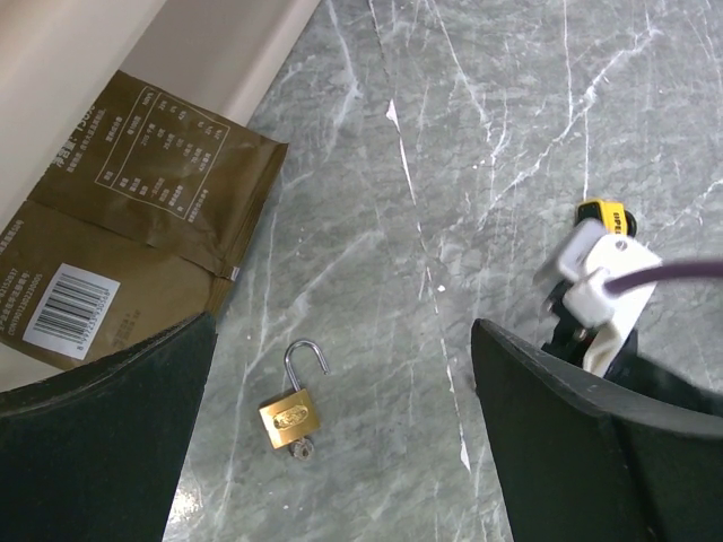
Please give distance of the spot at <27, 38> from the spot at <477, 212>. Report lengths in millimeters. A rough figure will do.
Answer: About 352 millimeters.
Distance of the spot at <50, 265> relative to the spot at <425, 55> (millimeters)? A rough figure will do.
Answer: About 355 millimeters.
distance camera the spot at <660, 192>
Report lengths in millimeters. A rough figure will do.
Answer: About 473 millimeters.
What is the distance between the spot at <299, 464> and the spot at <660, 192>, measured point to point (millimeters)? A rough figure will do.
Answer: About 458 millimeters.
For this image, is the spot at <425, 55> less than 590 millimeters away from the camera?
Answer: Yes.
The spot at <526, 55> closer than 900 millimeters to the lens?
Answer: Yes.
Camera distance of the spot at <299, 464> (millimeters)? A rough figure will do.
Answer: About 327 millimeters.
I'd like the distance from the camera to the spot at <50, 265>. Report lengths in millimeters. A rough figure will do.
Answer: About 247 millimeters.
